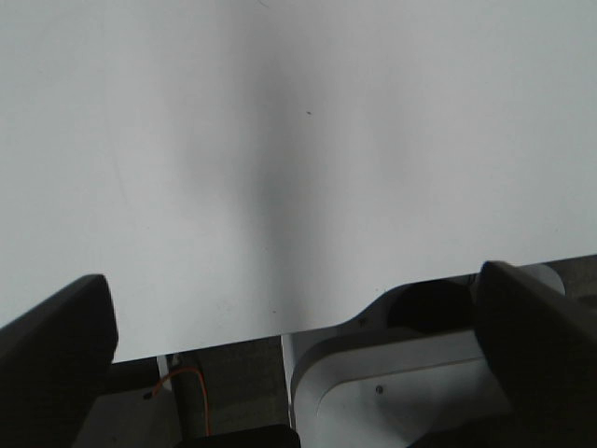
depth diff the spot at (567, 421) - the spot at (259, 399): -1086 mm.
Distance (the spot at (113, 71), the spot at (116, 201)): 85 mm.
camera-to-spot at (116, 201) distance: 314 mm.
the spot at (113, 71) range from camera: 300 mm.
